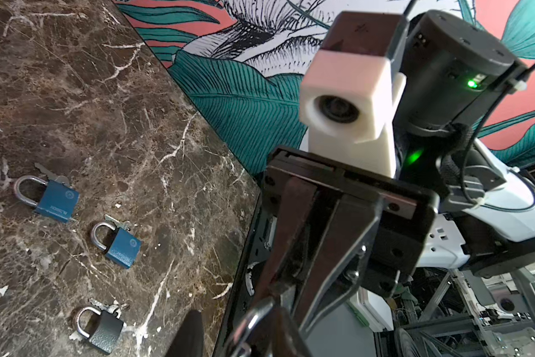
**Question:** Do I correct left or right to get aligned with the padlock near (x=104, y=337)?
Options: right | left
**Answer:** left

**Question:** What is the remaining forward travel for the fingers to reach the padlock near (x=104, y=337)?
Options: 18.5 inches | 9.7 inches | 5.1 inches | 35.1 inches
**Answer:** 5.1 inches

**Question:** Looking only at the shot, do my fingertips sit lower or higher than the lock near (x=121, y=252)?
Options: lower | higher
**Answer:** lower

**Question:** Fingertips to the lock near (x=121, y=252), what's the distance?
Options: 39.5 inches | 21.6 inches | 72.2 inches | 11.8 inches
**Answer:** 11.8 inches

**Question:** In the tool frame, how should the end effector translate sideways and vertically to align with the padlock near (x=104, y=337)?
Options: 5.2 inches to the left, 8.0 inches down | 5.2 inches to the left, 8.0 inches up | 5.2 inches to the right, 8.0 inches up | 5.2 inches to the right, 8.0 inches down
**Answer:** 5.2 inches to the left, 8.0 inches down

